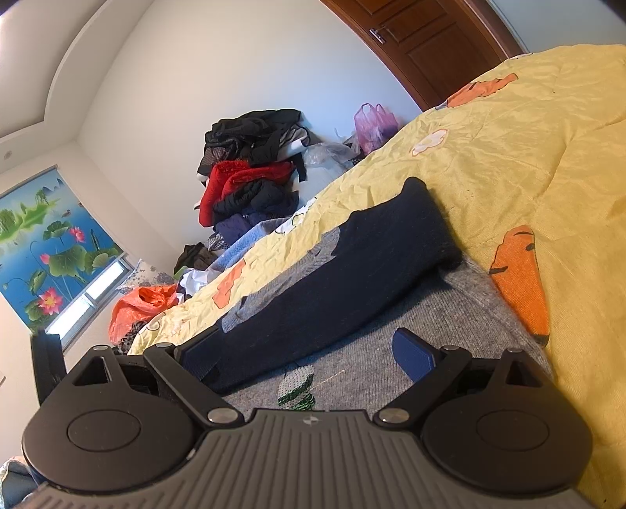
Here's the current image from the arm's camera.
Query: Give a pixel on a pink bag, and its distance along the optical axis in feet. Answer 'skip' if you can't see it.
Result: (x=372, y=121), 5.6 feet
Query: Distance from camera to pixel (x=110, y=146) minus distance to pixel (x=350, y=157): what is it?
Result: 1.8 feet
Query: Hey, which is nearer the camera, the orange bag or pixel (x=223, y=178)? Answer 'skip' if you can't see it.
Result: The orange bag
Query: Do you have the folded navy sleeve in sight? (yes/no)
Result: Yes
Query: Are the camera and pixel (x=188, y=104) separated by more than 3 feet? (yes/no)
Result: Yes
